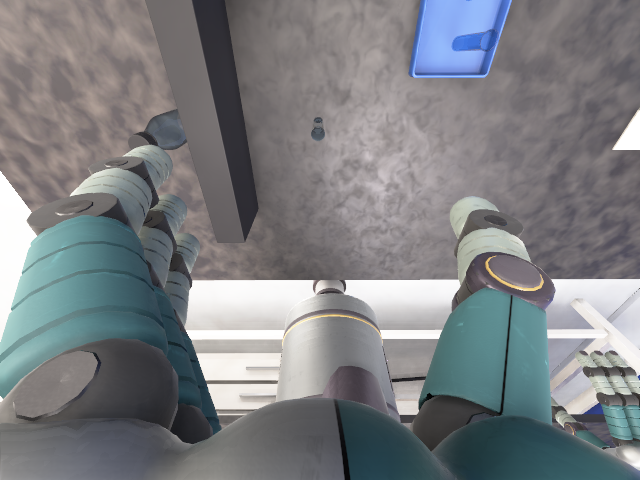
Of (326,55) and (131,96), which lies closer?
(326,55)

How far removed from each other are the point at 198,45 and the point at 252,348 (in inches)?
100.15

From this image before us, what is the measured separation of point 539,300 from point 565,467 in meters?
0.08

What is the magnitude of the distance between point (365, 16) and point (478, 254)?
0.50 metres

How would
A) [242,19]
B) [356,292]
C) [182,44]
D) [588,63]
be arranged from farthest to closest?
[356,292] > [588,63] > [242,19] > [182,44]

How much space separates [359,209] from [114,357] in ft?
2.09

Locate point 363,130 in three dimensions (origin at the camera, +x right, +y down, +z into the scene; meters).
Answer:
(0.094, -0.237, 0.550)

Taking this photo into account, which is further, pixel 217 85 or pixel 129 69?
pixel 129 69

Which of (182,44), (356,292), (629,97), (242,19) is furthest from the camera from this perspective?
(356,292)

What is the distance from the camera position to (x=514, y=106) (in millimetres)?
523

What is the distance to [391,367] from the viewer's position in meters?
2.68

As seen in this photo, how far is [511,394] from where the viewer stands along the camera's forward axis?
3.01 inches

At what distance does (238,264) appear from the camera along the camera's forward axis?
774mm

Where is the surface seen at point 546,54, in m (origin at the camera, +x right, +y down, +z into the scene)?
(0.422, -0.346, 0.473)

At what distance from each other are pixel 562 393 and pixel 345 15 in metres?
4.45

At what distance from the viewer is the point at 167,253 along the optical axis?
0.15 m

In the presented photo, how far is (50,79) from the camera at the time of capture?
495 millimetres

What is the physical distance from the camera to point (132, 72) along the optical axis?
488mm

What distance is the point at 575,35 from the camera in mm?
457

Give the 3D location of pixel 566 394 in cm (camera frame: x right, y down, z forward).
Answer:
(296.4, 185.8, 304.9)

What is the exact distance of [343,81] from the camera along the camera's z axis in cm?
49.7

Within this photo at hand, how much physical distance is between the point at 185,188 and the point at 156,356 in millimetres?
660

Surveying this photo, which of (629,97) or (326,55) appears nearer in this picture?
(326,55)
